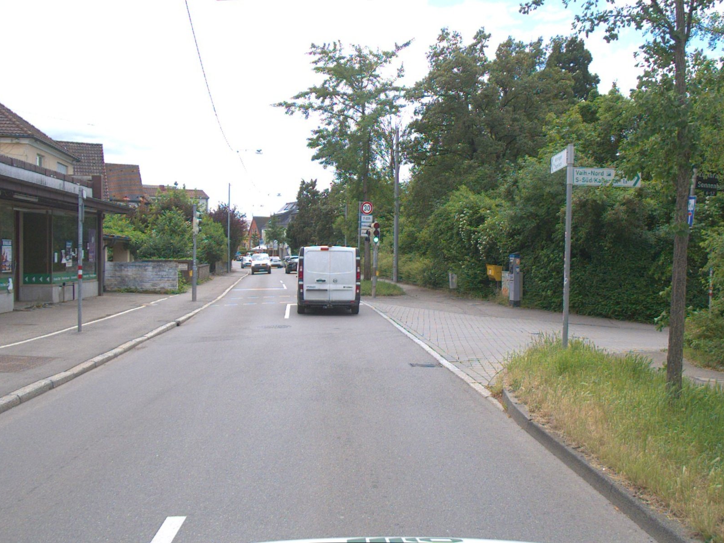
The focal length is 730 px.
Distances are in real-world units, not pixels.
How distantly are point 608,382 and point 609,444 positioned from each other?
2041 mm

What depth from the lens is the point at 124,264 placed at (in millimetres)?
32096

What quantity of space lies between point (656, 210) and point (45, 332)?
19.4 m

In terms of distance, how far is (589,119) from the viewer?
3076 cm

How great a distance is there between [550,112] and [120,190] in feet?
164

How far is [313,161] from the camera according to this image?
3654cm

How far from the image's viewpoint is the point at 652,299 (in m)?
23.7

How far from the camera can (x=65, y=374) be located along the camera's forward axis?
10573mm

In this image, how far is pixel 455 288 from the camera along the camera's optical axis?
32859 millimetres

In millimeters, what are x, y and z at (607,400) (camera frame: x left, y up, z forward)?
(-2177, -1090, 6479)

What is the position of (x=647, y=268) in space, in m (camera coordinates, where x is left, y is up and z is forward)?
(-9.33, 0.11, 23.80)

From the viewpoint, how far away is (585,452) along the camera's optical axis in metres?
5.71

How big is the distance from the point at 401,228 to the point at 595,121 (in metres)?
22.4

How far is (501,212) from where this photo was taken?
25.6 metres

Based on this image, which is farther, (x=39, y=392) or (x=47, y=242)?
(x=47, y=242)

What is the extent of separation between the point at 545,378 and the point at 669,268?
16.8 metres

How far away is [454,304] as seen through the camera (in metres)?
27.0

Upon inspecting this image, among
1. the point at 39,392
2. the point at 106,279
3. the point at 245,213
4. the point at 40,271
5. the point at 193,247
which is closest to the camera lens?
the point at 39,392

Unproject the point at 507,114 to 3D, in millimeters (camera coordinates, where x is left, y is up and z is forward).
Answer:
(-6652, 6831, 33344)

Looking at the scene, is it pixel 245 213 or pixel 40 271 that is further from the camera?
pixel 245 213

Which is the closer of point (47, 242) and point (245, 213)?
point (47, 242)

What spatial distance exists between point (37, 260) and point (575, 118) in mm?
21410

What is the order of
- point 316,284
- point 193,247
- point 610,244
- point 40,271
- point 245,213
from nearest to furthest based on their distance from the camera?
point 316,284, point 610,244, point 40,271, point 193,247, point 245,213
